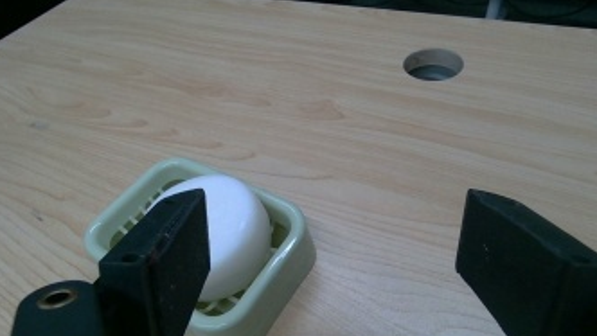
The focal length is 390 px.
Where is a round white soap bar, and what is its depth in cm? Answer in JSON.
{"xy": [236, 214], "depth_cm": 19.3}
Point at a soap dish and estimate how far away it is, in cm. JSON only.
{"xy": [231, 322], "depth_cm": 18.1}
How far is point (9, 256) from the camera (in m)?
0.274
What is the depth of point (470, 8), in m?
1.536
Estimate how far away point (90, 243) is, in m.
0.225
